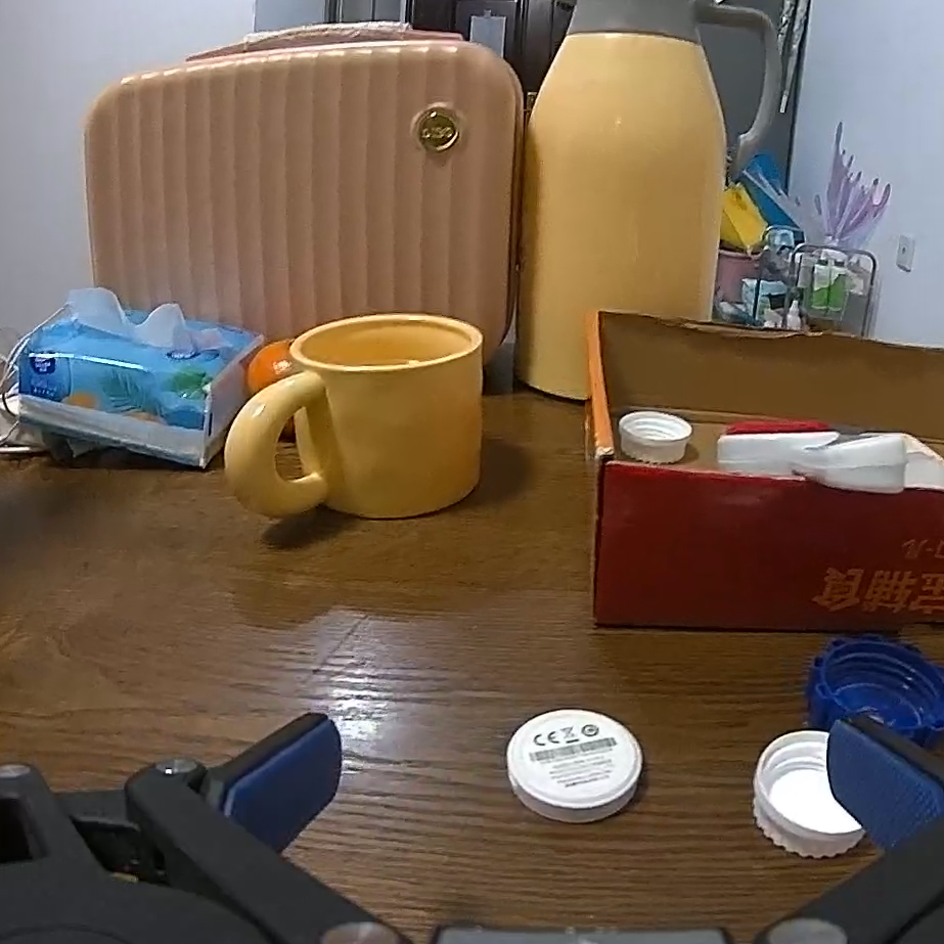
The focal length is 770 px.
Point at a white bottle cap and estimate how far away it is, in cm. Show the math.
Position in the image: (575, 766)
Edges: (507, 765), (641, 765)
Span in the image = 641 - 507 = 134 px
Physical span ≈ 4.0 cm
Distance from the camera = focal length * physical span / span in the image = 770 * 4.0 / 134 = 23.0 cm
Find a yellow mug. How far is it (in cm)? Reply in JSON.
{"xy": [381, 401], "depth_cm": 32.8}
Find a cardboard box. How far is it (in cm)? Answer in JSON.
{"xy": [693, 544], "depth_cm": 27.6}
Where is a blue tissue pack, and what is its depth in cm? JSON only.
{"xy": [166, 396], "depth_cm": 36.7}
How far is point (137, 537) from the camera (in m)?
0.329
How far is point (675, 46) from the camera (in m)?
0.419
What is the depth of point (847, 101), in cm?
210.3
